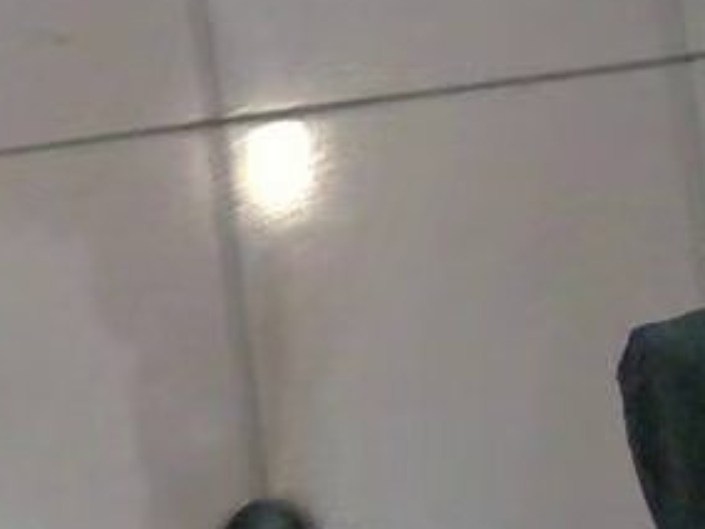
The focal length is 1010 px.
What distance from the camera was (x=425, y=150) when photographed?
0.66 metres

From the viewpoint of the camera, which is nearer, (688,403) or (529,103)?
(688,403)

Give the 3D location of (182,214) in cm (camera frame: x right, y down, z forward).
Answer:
(-11.0, -3.2, 64.3)

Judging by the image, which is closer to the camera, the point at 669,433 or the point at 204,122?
the point at 669,433

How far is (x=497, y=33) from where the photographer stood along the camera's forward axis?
668 mm

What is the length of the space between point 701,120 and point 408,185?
0.19 meters

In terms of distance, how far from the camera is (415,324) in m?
0.65

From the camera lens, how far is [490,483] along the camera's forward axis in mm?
642

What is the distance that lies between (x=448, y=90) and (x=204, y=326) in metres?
0.22

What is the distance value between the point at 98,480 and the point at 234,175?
8.40 inches

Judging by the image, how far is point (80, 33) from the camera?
65.1 centimetres

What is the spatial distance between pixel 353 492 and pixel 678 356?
0.56 metres

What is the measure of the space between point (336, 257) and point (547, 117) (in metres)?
0.16

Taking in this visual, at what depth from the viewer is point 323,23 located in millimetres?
660

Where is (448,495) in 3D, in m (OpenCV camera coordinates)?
(0.058, 0.143, 0.640)

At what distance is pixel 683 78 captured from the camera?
0.68 meters

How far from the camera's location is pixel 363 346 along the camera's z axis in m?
0.64

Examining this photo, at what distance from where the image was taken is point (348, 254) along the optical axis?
0.65 metres

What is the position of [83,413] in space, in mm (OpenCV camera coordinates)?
(-171, 95, 626)

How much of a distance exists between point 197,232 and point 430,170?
0.503 feet
